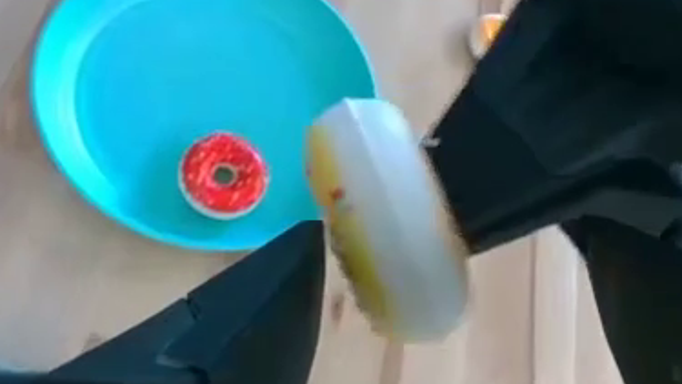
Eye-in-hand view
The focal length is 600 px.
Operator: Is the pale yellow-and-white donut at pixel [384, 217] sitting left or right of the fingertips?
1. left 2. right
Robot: 1
